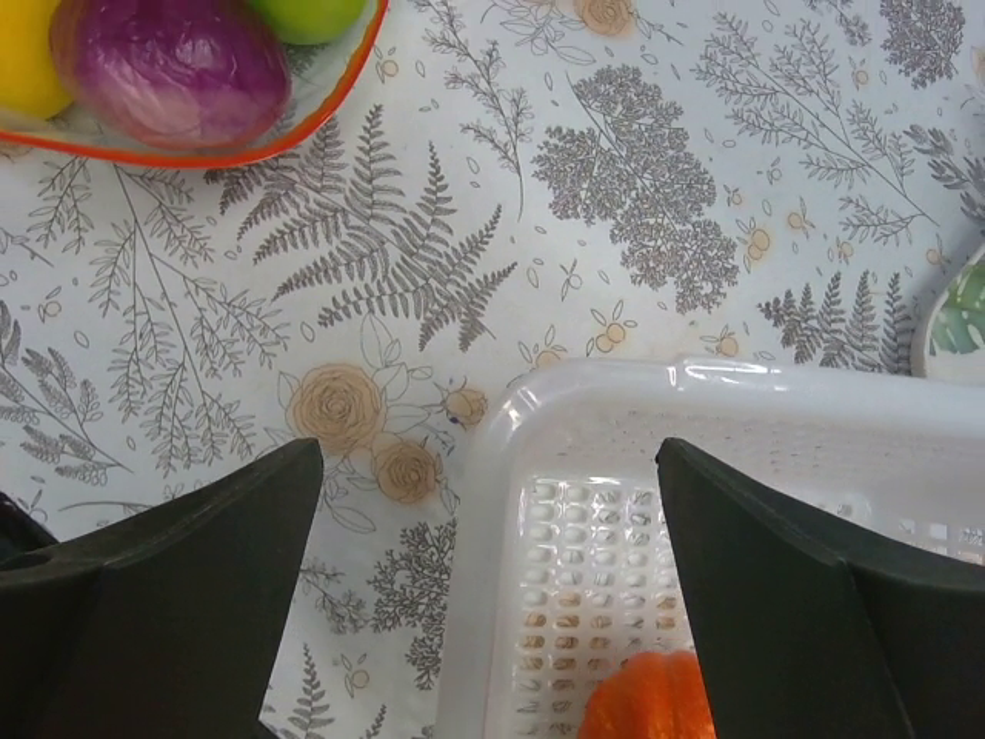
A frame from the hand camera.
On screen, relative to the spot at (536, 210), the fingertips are lower.
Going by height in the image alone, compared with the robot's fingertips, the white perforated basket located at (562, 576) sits lower.
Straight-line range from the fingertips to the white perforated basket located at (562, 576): 15.2cm.
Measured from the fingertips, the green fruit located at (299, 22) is 19.2cm away.
